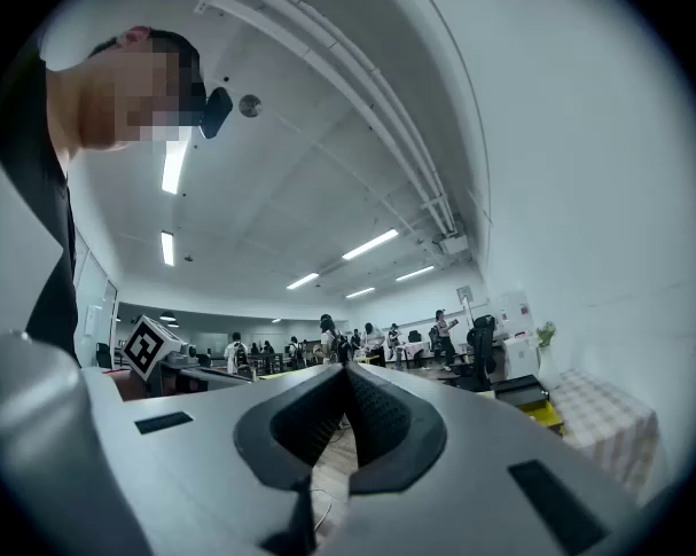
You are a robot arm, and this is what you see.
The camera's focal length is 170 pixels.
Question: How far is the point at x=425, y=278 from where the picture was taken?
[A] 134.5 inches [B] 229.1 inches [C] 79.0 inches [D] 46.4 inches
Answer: B

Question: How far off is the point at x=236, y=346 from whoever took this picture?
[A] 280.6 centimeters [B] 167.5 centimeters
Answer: A

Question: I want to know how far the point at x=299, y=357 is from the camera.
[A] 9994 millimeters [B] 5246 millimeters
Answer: B

